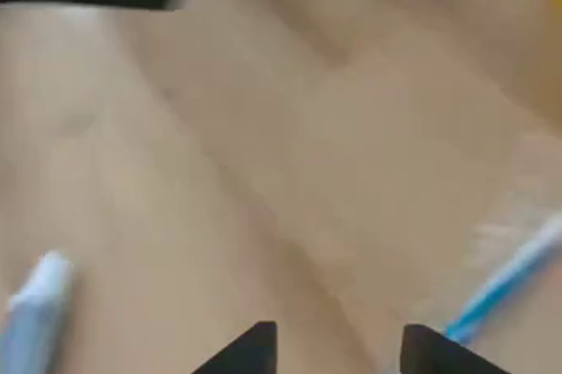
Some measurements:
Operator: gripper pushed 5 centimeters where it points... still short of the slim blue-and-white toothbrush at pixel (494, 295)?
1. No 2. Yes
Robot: 2
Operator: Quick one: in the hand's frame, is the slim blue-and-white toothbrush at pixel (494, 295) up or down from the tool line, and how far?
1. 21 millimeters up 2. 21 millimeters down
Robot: 2
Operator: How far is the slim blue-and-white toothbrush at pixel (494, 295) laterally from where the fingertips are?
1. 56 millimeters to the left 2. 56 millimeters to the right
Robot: 2
